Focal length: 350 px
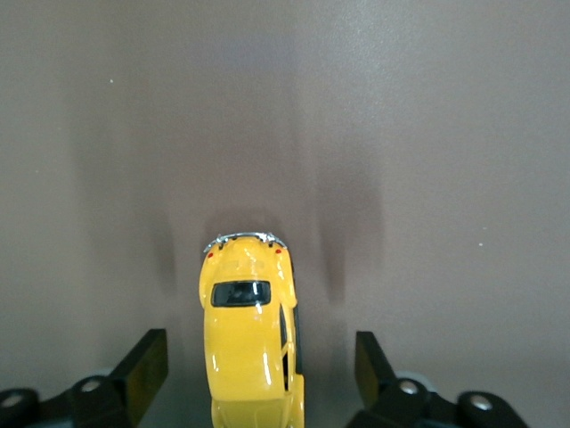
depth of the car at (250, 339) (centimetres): 14.6
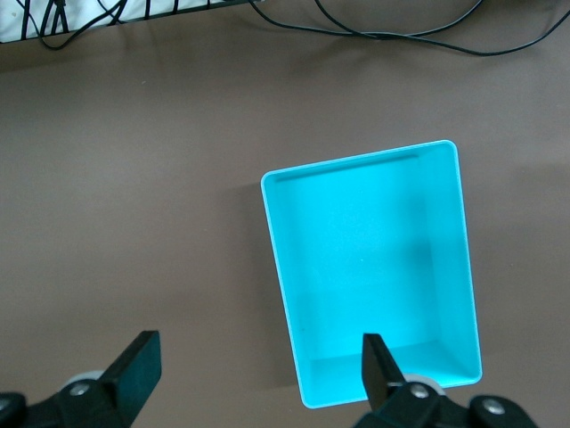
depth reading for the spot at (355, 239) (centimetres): 52.8
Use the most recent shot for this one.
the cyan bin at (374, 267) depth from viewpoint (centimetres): 53.2
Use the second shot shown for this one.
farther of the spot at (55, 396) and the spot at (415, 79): spot at (415, 79)
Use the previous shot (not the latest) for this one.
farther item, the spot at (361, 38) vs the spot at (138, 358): spot at (361, 38)
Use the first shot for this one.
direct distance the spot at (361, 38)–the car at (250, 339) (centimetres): 14.8
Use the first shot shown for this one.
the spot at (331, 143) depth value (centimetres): 17.0
